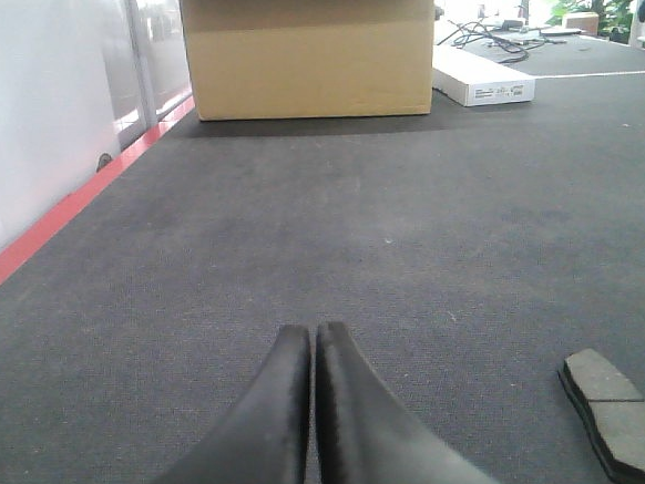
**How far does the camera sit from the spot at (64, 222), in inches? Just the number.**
25.9

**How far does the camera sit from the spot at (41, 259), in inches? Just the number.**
22.3

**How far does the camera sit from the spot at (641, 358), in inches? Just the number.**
15.2

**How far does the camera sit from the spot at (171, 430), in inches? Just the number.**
13.5

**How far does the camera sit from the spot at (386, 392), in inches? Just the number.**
3.6

